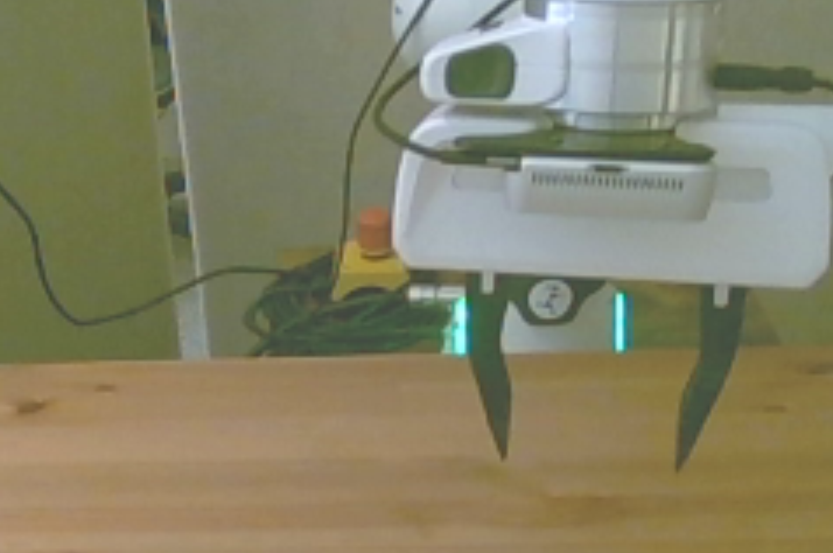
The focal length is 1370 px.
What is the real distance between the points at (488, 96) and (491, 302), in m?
0.102
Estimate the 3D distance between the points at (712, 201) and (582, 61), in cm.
8.9
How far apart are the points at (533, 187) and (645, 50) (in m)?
0.082
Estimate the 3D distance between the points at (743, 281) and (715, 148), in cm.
6.4
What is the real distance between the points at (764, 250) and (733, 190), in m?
0.030
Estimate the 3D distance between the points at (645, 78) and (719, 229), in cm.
8.1
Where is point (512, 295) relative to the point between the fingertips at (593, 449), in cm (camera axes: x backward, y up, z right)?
3.4, 7.3, -4.5
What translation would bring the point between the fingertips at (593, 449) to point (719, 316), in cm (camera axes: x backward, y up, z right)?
5.1, 6.1, 4.9
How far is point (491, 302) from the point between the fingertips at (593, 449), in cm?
9.4
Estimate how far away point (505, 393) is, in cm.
67.1
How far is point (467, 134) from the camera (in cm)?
61.0
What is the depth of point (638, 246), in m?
0.621
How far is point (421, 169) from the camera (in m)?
0.624
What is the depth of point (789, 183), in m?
0.596
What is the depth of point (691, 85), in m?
0.576
